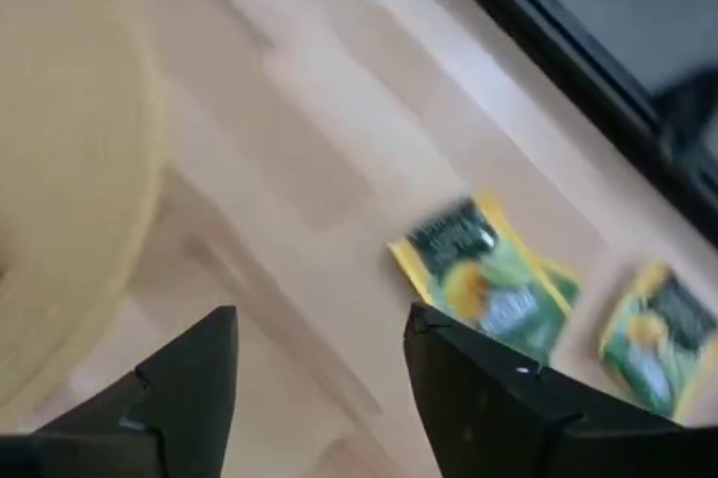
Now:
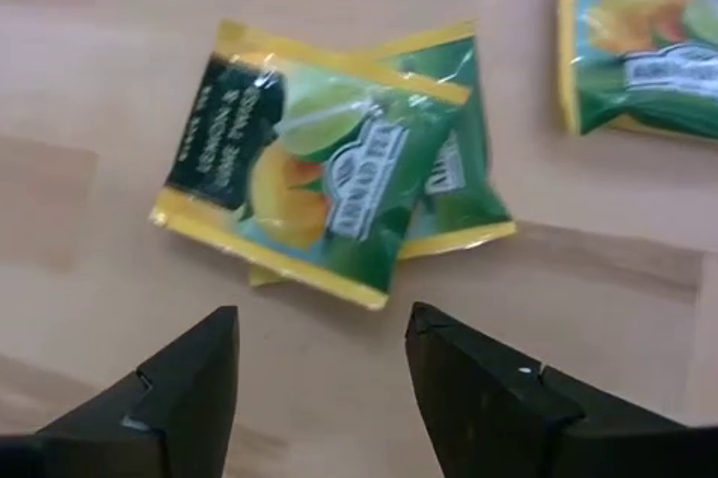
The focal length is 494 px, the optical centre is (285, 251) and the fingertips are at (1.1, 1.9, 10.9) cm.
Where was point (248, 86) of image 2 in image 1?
[479, 228]
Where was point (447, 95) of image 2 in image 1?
[560, 303]
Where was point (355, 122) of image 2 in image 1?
[517, 282]
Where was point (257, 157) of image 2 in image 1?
[463, 261]
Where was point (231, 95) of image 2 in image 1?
[469, 225]
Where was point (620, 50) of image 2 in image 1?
[630, 341]
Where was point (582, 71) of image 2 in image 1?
[613, 336]
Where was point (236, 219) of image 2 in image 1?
[433, 282]
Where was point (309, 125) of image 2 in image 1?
[496, 267]
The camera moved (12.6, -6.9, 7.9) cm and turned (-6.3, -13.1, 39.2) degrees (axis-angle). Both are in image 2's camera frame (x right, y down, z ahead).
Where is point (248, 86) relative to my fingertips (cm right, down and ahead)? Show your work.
Match in image 1: (479, 228)
Lens distortion: small
Without the rotation = (479, 228) rotated by (6.3, 13.1, -39.2) degrees = (533, -5)
Disparity in x = 533 − 248 = 285 px
Pixels from centre = 533 − 285 = 248 px
Depth = (focal length × move right − pixels from centre × move ahead) ÷ disparity = (494 × 12.6 − 248 × 7.9) ÷ 285 = (6224.4 − 1959.2) ÷ 285 = 4265.2 ÷ 285 = 15.0 cm
Right of the camera = (x − centre x) × depth ÷ focal length = (248 − 285) × 15.0 ÷ 494 = -1.1 cm
Down from the camera = (y − centre y) × depth ÷ focal length = (86 − 251) × 15.0 ÷ 494 = -5.0 cm
From the fingertips = (right, down, depth) − fingertips = (-1.1, -5.0, 15.0) − (1.1, 1.9, 10.9) = (-2.2, -6.9, 4.1) cm
Would the fingertips close on that exact spot? no
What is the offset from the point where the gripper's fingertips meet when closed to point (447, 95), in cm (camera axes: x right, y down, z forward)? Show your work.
Match in image 1: (560, 303)
Lens distortion: small
Without the rotation = (560, 303) rotated by (6.3, 13.1, -39.2) degrees = (674, -6)
Disparity in x = 674 − 447 = 227 px
Pixels from centre = 674 − 285 = 389 px
Depth = (focal length × move right − pixels from centre × move ahead) ÷ disparity = (494 × 12.6 − 389 × 7.9) ÷ 227 = (6224.4 − 3073.1) ÷ 227 = 3151.3 ÷ 227 = 13.9 cm
Right of the camera = (x − centre x) × depth ÷ focal length = (447 − 285) × 13.9 ÷ 494 = 4.6 cm
Down from the camera = (y − centre y) × depth ÷ focal length = (95 − 251) × 13.9 ÷ 494 = -4.4 cm
From the fingertips = (right, down, depth) − fingertips = (4.6, -4.4, 13.9) − (1.1, 1.9, 10.9) = (3.5, -6.3, 3.0) cm
Would the fingertips close on that exact spot? no
